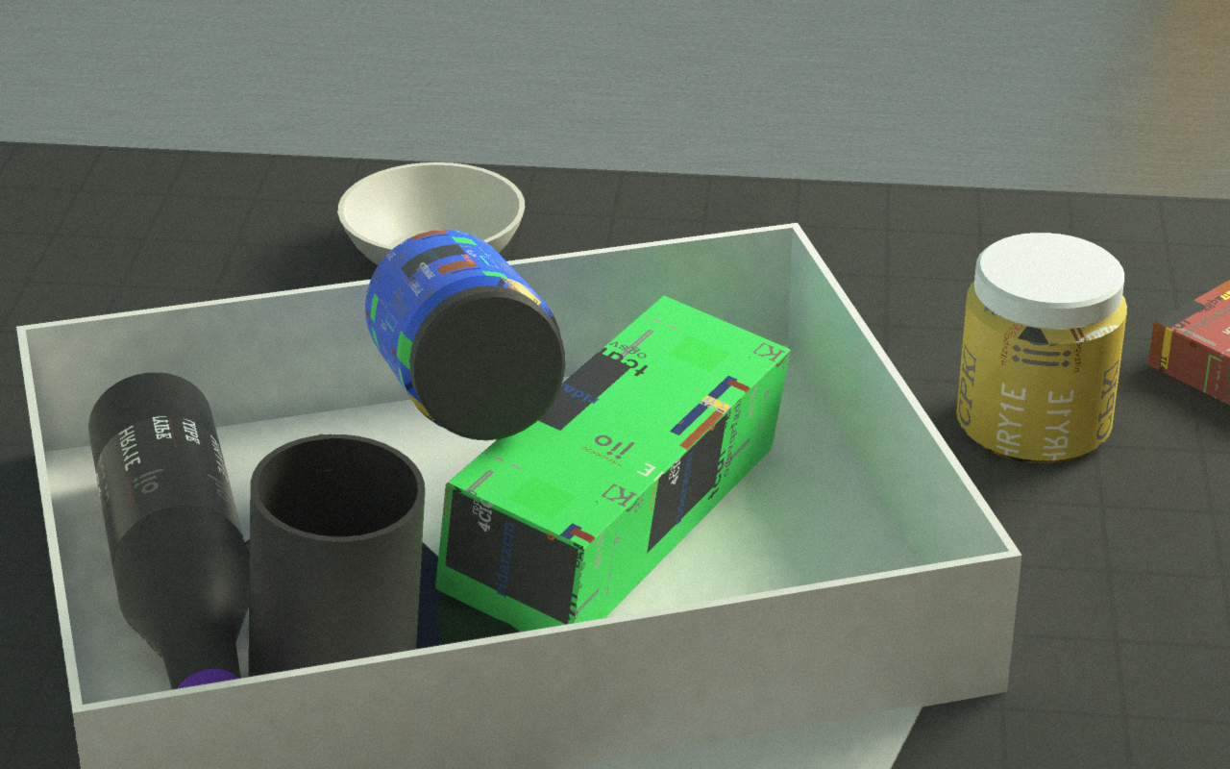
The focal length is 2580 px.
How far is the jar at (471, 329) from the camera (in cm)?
117.0
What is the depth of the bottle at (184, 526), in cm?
114.5
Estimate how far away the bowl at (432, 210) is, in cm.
144.4
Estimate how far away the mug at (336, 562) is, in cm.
108.6
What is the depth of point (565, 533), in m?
1.125
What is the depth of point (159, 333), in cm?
127.5
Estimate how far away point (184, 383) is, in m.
1.248
